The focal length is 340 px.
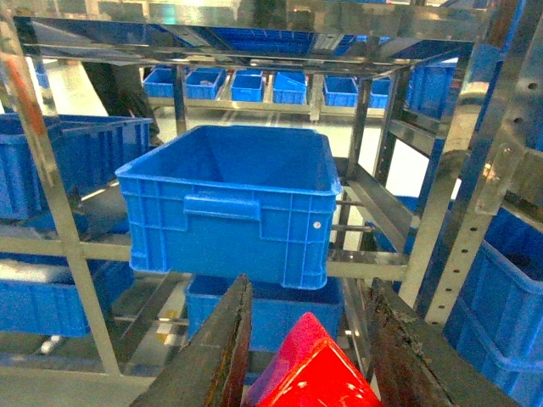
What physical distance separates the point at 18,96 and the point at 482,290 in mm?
920

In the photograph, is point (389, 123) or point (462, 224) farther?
point (389, 123)

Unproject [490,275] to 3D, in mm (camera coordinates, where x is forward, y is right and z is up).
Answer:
(692, 440, -130)

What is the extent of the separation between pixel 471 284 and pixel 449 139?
0.418 m

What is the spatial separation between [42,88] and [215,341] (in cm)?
62.7

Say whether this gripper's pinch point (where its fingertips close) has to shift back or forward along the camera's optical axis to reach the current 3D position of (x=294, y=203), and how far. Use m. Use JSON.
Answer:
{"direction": "forward", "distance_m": 0.364}

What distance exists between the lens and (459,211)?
2.032 ft

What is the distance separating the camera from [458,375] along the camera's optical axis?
0.211ft

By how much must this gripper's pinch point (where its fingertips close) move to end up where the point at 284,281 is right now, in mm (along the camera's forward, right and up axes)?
(420, 5, -84)

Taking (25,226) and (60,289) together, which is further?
(60,289)

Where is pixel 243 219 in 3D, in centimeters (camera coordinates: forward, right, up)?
(47.9, -4.6, -1.0)

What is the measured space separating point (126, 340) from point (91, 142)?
20.65 inches

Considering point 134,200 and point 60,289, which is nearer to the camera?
point 134,200

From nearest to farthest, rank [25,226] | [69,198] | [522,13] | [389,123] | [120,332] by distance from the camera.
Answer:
[522,13] < [69,198] < [25,226] < [120,332] < [389,123]

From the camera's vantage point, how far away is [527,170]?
1.765 ft

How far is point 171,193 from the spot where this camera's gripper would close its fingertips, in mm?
405

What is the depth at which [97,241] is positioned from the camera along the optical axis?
2.146 feet

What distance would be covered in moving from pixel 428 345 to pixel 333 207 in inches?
15.95

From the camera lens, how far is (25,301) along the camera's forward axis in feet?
2.975

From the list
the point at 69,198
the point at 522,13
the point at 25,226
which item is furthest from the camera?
the point at 25,226

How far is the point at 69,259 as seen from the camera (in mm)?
665

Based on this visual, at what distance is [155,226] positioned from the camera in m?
0.498

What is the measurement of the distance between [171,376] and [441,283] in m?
0.718

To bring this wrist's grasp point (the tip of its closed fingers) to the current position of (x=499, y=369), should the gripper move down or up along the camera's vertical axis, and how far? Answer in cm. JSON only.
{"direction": "down", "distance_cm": 28.5}

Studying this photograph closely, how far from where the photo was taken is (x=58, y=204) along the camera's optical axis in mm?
600

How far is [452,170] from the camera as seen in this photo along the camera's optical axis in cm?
52.6

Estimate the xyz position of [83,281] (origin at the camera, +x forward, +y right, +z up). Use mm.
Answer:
(699, -394, -143)
